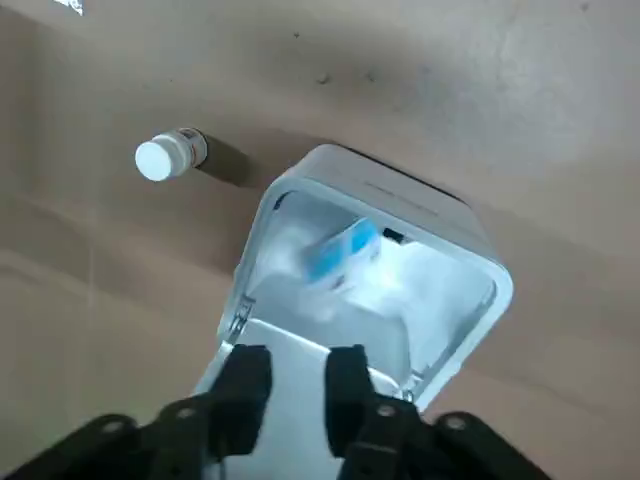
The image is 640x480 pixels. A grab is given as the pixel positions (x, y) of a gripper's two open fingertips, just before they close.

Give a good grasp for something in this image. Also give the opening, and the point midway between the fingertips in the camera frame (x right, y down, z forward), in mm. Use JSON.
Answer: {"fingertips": [[159, 119], [191, 182]], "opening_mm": 53, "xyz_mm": [-117, -73, 306]}

